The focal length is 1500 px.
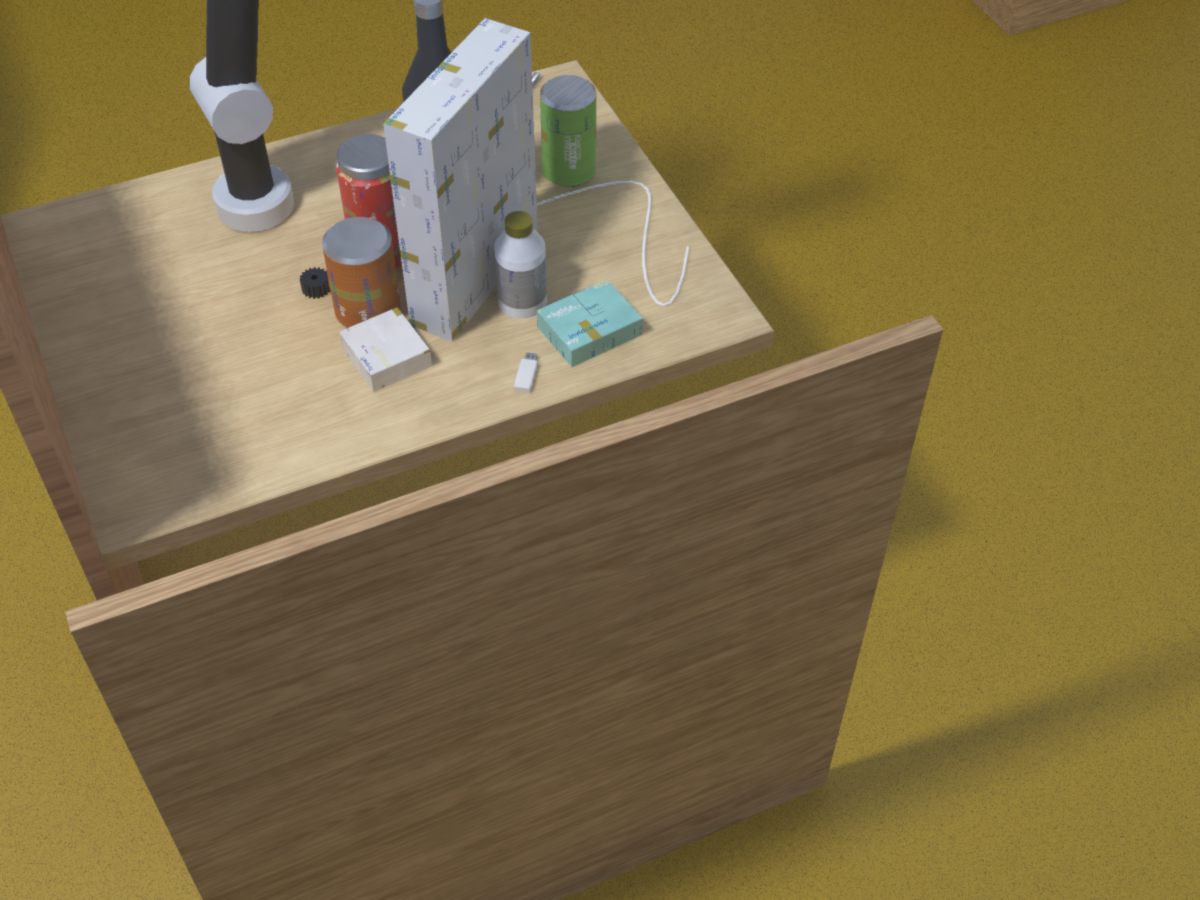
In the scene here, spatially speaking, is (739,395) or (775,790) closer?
(739,395)

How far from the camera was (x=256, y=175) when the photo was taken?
1.730m

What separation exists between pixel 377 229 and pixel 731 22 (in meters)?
1.744

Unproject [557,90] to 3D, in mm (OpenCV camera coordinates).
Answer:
(-50, -419, 1748)

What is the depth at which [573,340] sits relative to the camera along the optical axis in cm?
162.2

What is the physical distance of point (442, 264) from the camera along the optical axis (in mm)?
1568

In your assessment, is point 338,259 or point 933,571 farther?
point 933,571

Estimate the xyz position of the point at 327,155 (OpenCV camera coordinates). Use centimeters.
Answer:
(-33.8, -36.5, 186.0)

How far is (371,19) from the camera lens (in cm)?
314.4

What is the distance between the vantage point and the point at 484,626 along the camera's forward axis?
138.2 centimetres

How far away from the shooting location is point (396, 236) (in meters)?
1.692

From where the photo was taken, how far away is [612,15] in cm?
315.7

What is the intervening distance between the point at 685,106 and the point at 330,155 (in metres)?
1.252

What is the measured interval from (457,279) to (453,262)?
0.029 m

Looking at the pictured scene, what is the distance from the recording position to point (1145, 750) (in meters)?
2.065

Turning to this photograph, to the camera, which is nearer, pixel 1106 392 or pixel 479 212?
pixel 479 212

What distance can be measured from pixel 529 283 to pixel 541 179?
24.2 cm
